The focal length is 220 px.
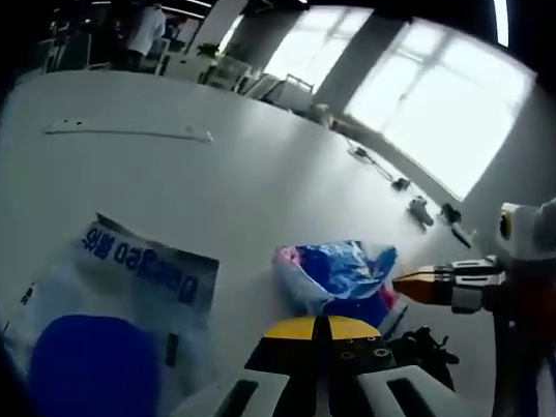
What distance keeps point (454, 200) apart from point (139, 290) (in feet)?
7.336

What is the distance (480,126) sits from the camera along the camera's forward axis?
1306 millimetres

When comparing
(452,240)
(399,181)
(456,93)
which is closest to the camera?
(452,240)

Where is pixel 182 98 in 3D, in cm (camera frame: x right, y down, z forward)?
(-25.2, -27.8, 47.4)

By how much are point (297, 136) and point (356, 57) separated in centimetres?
262.2

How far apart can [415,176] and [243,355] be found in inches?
88.01

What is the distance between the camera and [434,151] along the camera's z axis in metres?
1.706

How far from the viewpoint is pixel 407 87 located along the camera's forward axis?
6.120ft

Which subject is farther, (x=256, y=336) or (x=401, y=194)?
(x=401, y=194)

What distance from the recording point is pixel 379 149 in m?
2.116

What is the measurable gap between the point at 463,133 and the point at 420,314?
218.8cm

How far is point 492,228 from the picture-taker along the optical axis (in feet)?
4.134

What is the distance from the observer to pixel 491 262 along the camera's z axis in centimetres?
14.8

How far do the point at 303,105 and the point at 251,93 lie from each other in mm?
773

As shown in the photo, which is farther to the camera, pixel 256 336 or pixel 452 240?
pixel 452 240

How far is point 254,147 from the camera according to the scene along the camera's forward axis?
393 millimetres

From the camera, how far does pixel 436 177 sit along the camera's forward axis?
169.8 centimetres

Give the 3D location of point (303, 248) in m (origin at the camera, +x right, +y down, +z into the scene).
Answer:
(0.019, 0.030, 0.162)

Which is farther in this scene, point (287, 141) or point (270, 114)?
point (270, 114)

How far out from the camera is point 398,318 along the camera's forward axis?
0.606 feet

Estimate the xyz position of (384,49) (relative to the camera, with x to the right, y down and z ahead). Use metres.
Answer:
(1.226, -2.071, 2.000)

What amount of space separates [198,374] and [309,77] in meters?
3.568

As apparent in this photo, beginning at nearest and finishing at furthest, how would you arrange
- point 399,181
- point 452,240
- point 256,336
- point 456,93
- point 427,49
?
point 256,336, point 452,240, point 399,181, point 456,93, point 427,49
